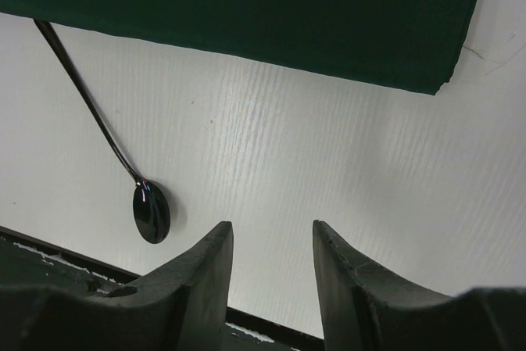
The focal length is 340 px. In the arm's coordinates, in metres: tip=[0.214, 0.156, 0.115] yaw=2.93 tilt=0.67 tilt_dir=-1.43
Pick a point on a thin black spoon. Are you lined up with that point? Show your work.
Thin black spoon: pixel (151, 210)
Going straight down, the gripper lands at: (311, 173)
Gap right in the picture ≈ -0.131 m
Gap up in the picture ≈ -0.037 m
Picture right, in the arm's axes = (cos(yaw), sin(yaw)) = (cos(2.93), sin(2.93)) = (-0.978, 0.210)
Picture up, in the arm's axes = (-sin(yaw), cos(yaw)) = (-0.210, -0.978)
Move = gap right * picture right + gap up * picture up = -0.131 * (-0.978, 0.210) + (-0.037) * (-0.210, -0.978) = (0.136, 0.009) m
Goal = tip + move = (0.214, 0.156) + (0.136, 0.009) = (0.350, 0.165) m
Length of the move = sqrt(0.136^2 + 0.009^2) = 0.136 m
Lined up (within 0.02 m)? 0.136 >= 0.02, so no
